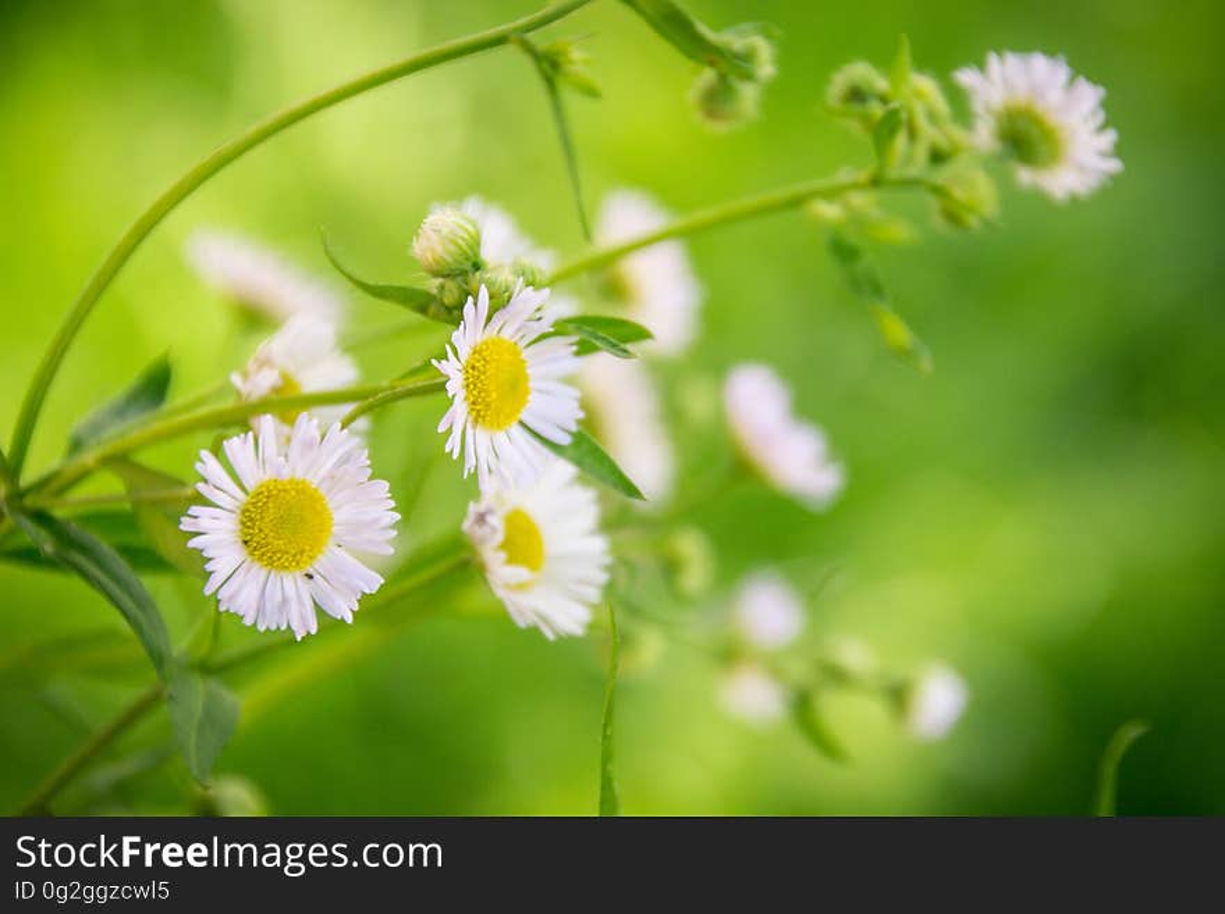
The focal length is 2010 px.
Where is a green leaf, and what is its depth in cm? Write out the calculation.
Location: (606, 724)
Endpoints: (606, 813), (611, 607)
Apparent size = √((611 - 606)² + (813 - 607)²) = 206 px
True size ≈ 1.8 cm
Depth = focal length × true size / apparent size = 2010 × 1.8 / 206 = 17.6 cm
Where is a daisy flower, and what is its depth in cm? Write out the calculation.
Location: (291, 525)
Endpoints: (274, 628), (308, 416)
Apparent size = √((308 - 274)² + (628 - 416)²) = 215 px
True size ≈ 1.8 cm
Depth = focal length × true size / apparent size = 2010 × 1.8 / 215 = 16.8 cm
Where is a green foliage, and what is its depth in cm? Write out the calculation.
Location: (124, 406)
Endpoints: (68, 450), (170, 370)
Apparent size = √((170 - 68)² + (450 - 370)²) = 130 px
True size ≈ 1.3 cm
Depth = focal length × true size / apparent size = 2010 × 1.3 / 130 = 20.1 cm
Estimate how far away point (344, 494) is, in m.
0.166
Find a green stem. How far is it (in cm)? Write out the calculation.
Location: (216, 420)
Endpoints: (32, 487), (441, 383)
Apparent size = √((441 - 32)² + (487 - 383)²) = 422 px
True size ≈ 3.7 cm
Depth = focal length × true size / apparent size = 2010 × 3.7 / 422 = 17.6 cm
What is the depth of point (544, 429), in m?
0.170
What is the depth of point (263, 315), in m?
0.251
